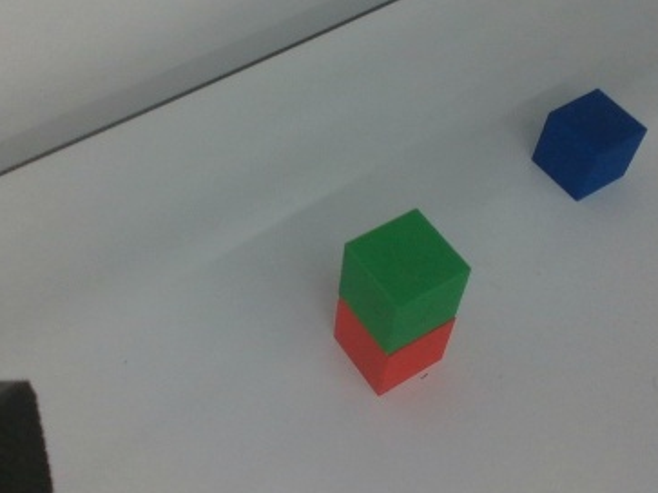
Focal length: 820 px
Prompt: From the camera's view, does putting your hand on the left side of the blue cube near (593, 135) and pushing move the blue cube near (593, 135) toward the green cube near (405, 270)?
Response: no

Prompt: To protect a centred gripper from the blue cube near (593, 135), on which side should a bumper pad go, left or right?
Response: right

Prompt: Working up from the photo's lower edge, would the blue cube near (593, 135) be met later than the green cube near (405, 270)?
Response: yes

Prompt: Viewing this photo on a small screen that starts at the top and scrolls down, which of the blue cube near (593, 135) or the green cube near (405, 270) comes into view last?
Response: the green cube

